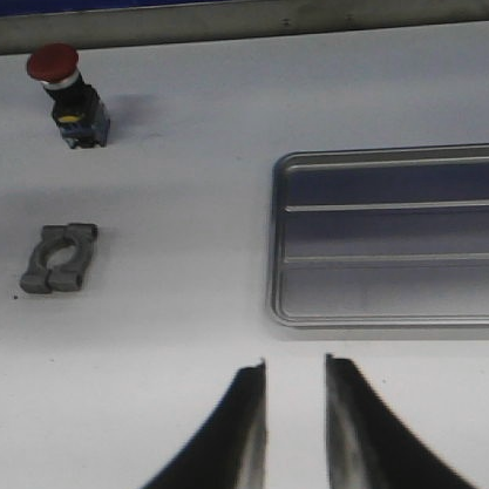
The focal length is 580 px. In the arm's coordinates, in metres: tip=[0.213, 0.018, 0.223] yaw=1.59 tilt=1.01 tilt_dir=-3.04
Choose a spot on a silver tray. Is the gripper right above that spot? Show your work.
Silver tray: pixel (488, 232)
Spot straight below the gripper: below the picture
Error right in the picture ≈ 0.104 m
Error up in the picture ≈ 0.197 m
Picture right, in the arm's axes = (cos(yaw), sin(yaw)) = (cos(1.59), sin(1.59)) = (-0.019, 1.000)
Picture up, in the arm's axes = (-sin(yaw), cos(yaw)) = (-1.000, -0.019)
Move = error right × picture right + error up × picture up = 0.104 × (-0.019, 1.000) + 0.197 × (-1.000, -0.019) = (-0.199, 0.100) m
Goal = tip + move = (0.213, 0.018) + (-0.199, 0.100) = (0.014, 0.118) m
Length of the move = √((-0.199)² + 0.100²) = 0.223 m
Lined up (within 0.02 m)? 0.223 ≥ 0.02, so no
